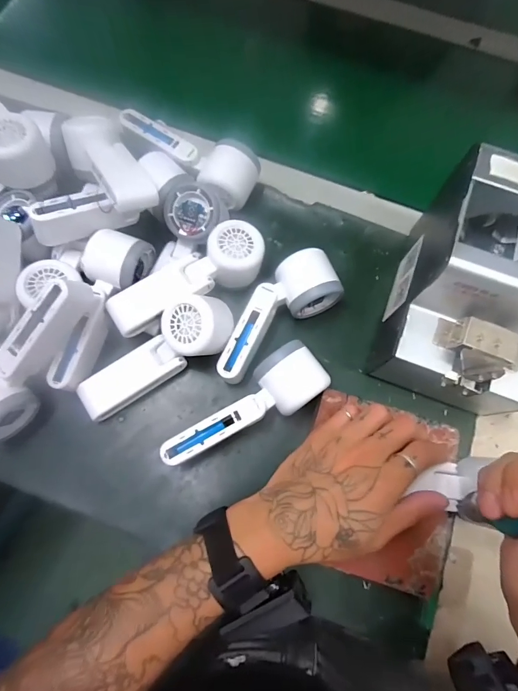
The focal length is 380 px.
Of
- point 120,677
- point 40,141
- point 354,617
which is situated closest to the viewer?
point 120,677

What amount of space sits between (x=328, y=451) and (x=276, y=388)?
0.256 feet

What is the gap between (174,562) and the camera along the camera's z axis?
285mm

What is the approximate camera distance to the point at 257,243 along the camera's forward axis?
38.4 cm

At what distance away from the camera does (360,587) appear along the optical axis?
33.8 cm

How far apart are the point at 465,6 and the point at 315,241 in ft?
2.04

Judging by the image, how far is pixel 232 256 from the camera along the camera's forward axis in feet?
1.24

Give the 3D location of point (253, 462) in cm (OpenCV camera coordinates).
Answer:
(-0.5, 11.3, 37.0)

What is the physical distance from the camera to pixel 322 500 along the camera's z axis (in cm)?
27.8

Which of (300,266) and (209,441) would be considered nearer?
(209,441)

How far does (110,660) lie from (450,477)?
0.938 ft

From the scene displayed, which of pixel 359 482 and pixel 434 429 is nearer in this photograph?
pixel 359 482

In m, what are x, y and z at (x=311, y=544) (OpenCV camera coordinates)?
(0.038, 0.144, 0.275)

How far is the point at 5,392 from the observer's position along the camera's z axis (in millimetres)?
337

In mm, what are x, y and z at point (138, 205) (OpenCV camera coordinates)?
(-127, -148, 403)

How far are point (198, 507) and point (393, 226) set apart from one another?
1.217ft

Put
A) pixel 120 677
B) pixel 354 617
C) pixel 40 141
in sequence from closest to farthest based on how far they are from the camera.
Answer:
pixel 120 677, pixel 354 617, pixel 40 141

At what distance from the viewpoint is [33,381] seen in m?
0.36

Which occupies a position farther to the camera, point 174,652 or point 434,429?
point 434,429

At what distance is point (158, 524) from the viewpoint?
35.4 centimetres

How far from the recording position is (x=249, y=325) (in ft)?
1.22

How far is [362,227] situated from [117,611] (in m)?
0.42

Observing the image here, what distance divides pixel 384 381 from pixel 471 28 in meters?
0.54
